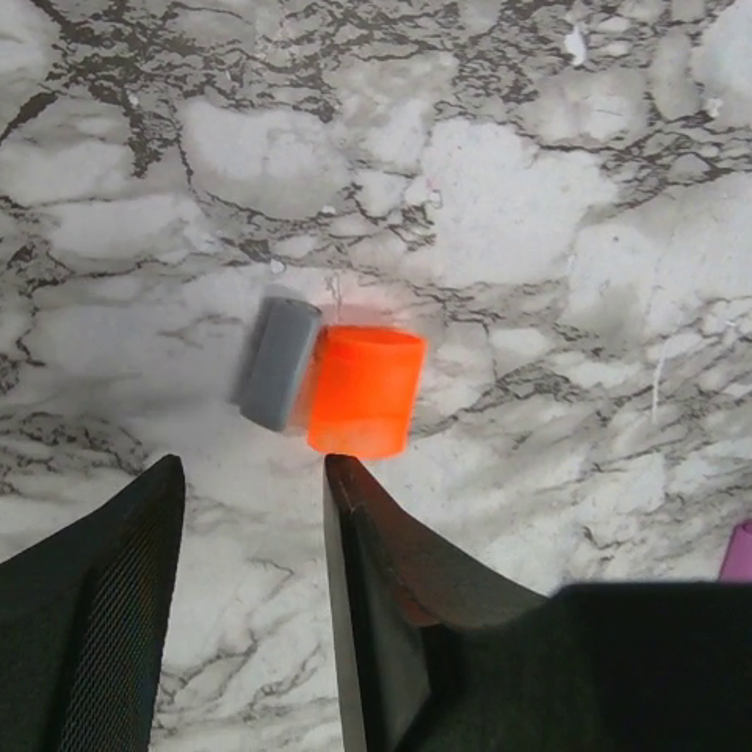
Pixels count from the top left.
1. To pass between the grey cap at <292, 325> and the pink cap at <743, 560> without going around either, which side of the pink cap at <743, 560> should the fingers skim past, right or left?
left
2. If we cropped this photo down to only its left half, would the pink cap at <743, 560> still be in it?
no
